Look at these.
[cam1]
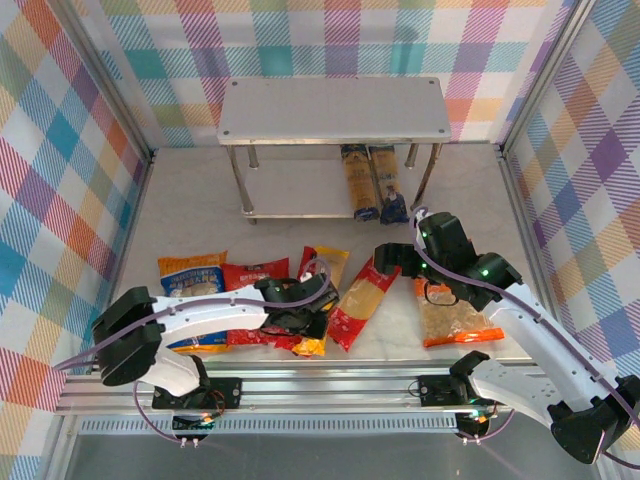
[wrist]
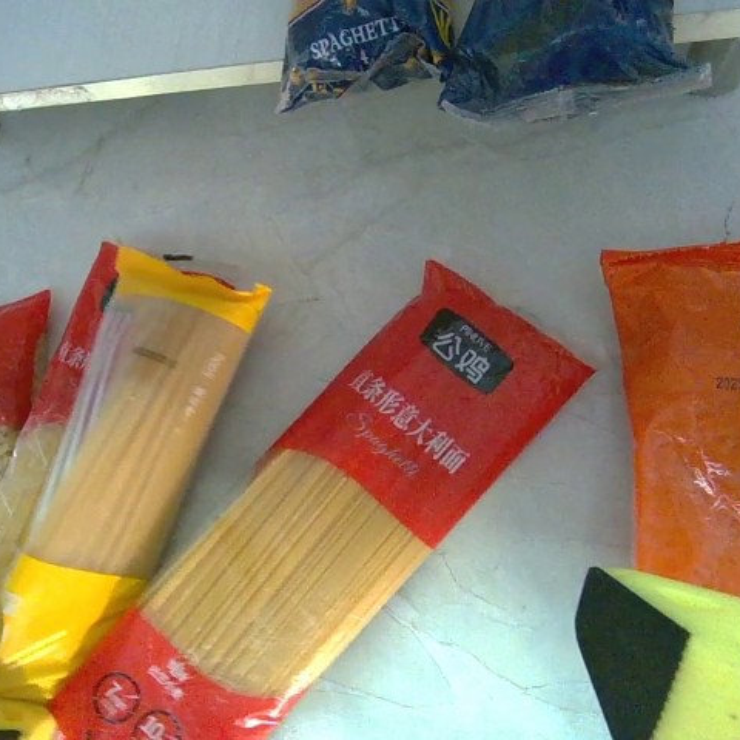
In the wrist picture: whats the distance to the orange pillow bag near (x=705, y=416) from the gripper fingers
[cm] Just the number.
19.3
